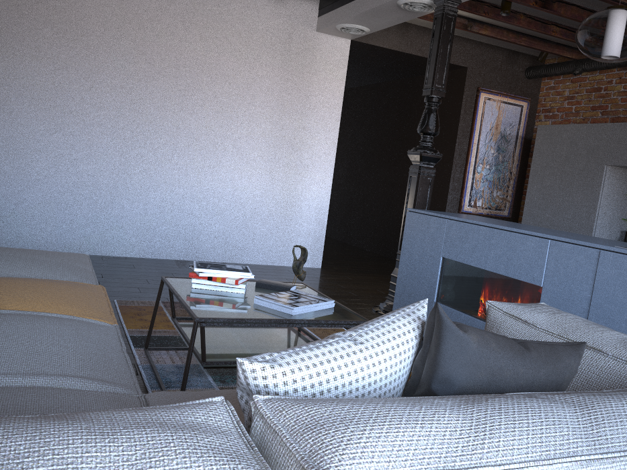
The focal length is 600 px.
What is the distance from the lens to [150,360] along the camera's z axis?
2.78m

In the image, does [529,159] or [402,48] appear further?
[529,159]

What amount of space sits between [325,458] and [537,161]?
6.11 m

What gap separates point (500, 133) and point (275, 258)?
3.10 meters

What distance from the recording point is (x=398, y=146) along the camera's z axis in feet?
26.4

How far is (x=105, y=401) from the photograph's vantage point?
1451 mm

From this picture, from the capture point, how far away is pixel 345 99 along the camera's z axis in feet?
31.6

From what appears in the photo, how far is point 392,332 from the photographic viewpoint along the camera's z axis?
1.15m

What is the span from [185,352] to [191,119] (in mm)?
3174

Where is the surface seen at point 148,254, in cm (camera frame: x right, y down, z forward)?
(-158, 18, 570)

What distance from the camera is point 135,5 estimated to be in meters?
5.34

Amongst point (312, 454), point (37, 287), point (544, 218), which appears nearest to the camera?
point (312, 454)

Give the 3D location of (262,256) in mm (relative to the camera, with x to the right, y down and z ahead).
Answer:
(-528, 219, 6158)

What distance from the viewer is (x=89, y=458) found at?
0.65 m

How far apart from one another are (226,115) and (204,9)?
99 cm

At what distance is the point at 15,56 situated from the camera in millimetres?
5027

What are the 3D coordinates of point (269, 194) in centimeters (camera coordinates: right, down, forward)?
(-45, -41, 609)

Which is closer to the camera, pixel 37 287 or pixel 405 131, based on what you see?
pixel 37 287

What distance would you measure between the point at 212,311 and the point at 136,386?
0.74 metres

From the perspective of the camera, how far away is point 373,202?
8561 mm

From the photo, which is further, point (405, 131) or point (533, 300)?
point (405, 131)

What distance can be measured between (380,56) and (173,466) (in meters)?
6.67

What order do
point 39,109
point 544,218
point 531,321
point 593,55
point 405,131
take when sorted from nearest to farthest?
point 531,321, point 593,55, point 39,109, point 544,218, point 405,131
